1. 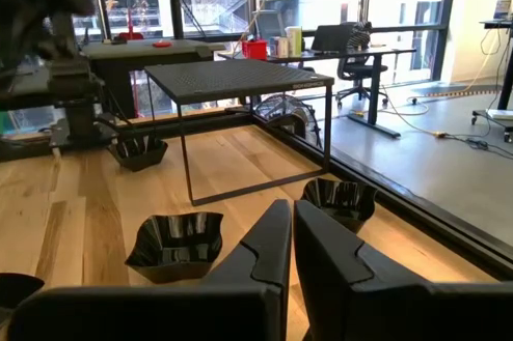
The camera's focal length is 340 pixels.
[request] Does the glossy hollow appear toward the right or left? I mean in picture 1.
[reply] left
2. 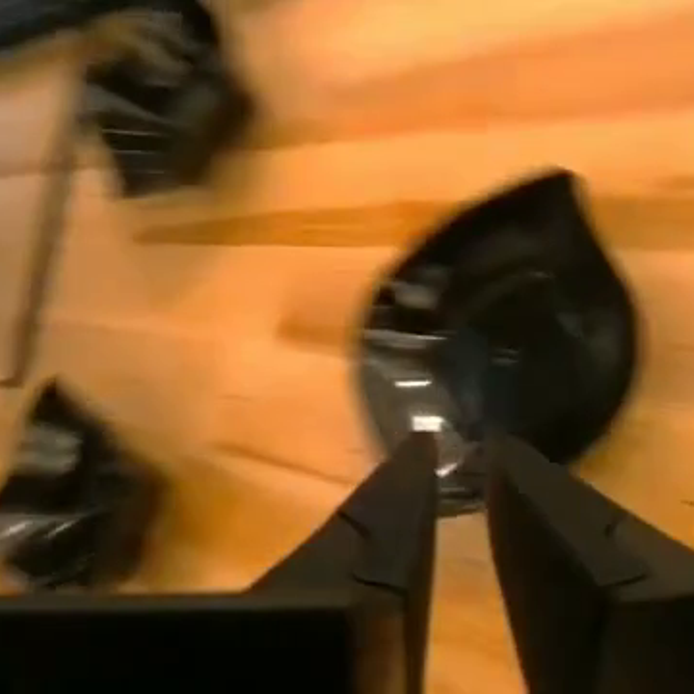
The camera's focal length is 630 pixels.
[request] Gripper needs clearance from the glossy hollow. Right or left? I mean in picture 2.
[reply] left
